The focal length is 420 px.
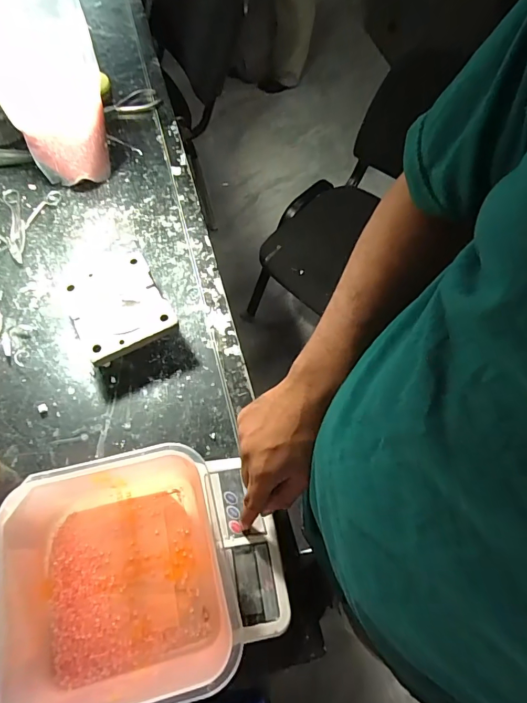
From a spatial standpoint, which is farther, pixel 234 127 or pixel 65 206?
pixel 234 127

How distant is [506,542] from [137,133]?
80.0cm

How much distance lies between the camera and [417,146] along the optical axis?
34.0cm

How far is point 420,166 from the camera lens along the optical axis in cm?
34.1

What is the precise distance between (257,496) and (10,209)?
22.77 inches

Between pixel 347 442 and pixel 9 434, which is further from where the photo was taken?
pixel 9 434

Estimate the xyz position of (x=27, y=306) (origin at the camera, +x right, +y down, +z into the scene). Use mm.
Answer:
(-327, -62, 547)

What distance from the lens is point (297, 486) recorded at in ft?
1.297

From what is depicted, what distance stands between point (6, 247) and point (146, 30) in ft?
2.304

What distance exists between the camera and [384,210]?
37.6 cm

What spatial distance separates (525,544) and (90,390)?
458mm

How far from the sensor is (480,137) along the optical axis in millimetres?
283

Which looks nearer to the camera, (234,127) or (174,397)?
(174,397)

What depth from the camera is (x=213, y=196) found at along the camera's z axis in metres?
1.717

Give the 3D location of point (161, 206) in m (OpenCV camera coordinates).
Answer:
(-0.167, -0.237, 0.657)

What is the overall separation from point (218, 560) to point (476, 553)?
0.284m

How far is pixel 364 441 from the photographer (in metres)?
0.267

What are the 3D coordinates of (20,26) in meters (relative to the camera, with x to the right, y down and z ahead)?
(-0.299, -0.401, 0.471)

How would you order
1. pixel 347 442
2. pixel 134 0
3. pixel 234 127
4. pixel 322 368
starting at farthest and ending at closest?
pixel 234 127, pixel 134 0, pixel 322 368, pixel 347 442

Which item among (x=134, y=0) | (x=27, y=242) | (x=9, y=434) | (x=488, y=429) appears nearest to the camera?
(x=488, y=429)

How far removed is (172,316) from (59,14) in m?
0.413

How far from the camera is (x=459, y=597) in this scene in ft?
0.680

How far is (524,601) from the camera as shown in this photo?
0.181m
